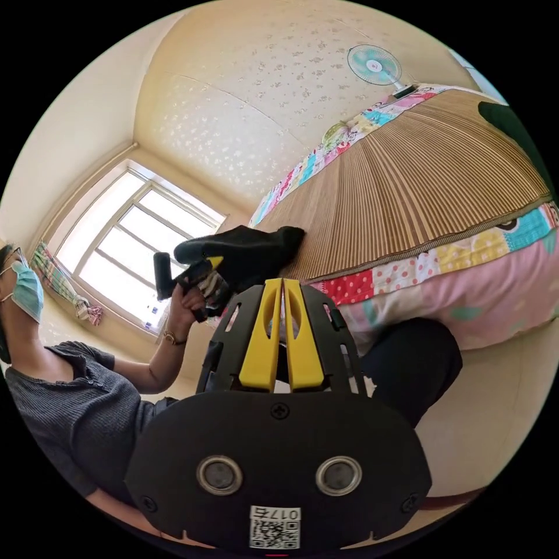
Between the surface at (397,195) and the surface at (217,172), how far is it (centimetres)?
My estimate is 224.5 centimetres.
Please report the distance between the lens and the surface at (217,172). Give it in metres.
The camera is 1.756 metres from the surface at (217,172).
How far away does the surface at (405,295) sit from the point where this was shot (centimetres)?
Depth: 18.1 centimetres.
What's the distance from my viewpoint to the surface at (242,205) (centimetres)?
It's roughly 214.9 centimetres from the lens.
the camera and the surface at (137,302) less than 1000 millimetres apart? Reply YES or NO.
NO.
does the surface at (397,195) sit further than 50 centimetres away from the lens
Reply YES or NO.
NO.
